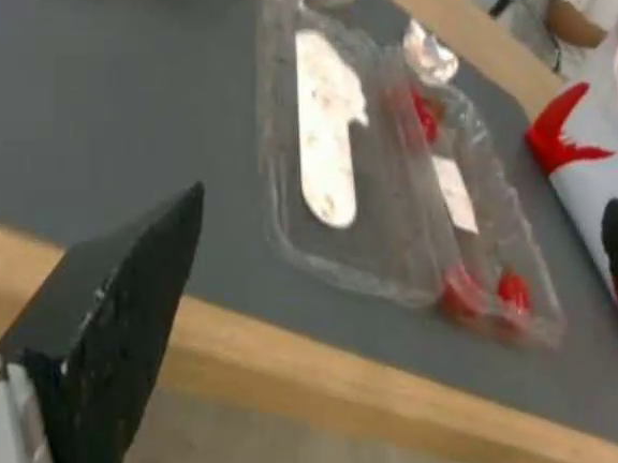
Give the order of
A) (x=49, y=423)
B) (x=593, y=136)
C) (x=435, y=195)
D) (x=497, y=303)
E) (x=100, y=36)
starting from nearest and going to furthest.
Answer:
(x=49, y=423) → (x=100, y=36) → (x=497, y=303) → (x=435, y=195) → (x=593, y=136)

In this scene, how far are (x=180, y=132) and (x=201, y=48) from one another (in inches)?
2.49

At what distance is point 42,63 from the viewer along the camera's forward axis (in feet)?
0.772

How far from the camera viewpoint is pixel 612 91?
0.478m

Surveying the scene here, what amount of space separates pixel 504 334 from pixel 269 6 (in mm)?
238

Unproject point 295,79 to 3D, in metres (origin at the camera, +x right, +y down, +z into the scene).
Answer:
(-0.008, -0.077, 0.352)

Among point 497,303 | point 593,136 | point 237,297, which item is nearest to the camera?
point 237,297

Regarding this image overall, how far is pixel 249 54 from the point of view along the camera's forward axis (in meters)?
0.336

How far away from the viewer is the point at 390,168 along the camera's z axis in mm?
355

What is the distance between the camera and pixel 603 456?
33.0cm

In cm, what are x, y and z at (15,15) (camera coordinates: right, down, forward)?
(-12.8, -7.1, 24.0)

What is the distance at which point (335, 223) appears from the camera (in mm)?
290

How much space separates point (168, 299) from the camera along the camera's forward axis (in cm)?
11.4

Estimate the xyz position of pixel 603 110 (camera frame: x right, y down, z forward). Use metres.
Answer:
(0.294, -0.090, 0.490)

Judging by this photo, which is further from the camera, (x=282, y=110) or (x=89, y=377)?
(x=282, y=110)

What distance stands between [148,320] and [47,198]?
12.2 centimetres

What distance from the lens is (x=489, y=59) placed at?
0.702 metres

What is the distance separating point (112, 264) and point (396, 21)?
49.0 centimetres

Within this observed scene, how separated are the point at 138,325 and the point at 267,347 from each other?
0.129 meters

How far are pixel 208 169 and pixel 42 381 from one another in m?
0.186

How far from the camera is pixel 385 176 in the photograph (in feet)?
1.141

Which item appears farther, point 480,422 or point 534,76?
point 534,76

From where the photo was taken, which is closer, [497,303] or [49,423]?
[49,423]
